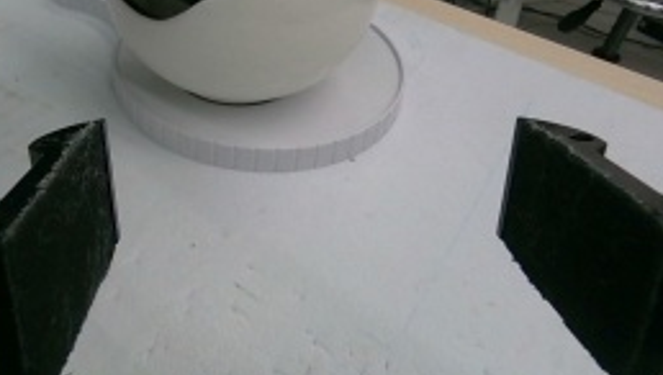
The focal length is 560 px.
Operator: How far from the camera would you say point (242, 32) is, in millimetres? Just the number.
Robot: 224
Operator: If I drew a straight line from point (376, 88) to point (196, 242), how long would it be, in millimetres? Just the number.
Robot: 139
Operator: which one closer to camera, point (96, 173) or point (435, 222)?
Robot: point (96, 173)
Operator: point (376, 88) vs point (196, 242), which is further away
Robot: point (376, 88)
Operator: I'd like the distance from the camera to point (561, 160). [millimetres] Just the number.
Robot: 101
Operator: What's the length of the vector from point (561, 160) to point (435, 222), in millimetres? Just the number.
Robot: 163
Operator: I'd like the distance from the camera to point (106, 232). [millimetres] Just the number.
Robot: 104
